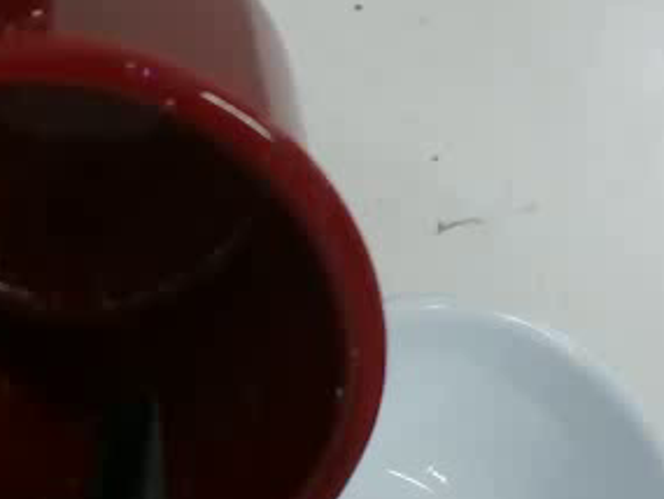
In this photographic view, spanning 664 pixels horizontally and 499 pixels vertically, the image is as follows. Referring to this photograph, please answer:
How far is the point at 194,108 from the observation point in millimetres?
160

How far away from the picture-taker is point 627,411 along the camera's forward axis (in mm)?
423

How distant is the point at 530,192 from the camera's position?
0.522 m

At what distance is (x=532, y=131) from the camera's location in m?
0.537

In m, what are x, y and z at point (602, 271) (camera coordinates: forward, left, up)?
(0.522, -0.098, -0.008)

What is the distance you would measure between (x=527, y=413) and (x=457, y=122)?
0.133 meters

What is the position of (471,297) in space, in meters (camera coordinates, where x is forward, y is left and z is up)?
(0.485, -0.048, -0.016)

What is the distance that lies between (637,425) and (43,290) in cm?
23.4

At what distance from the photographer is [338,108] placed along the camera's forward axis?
49.3 cm

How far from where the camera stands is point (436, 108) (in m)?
0.517

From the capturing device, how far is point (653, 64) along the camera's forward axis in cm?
59.4

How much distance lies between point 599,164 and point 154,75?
0.409 metres

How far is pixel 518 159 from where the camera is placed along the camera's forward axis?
527 millimetres

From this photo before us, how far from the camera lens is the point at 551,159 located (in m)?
0.536

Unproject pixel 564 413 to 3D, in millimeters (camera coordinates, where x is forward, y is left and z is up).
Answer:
(427, -69, -49)

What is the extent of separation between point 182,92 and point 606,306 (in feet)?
1.232
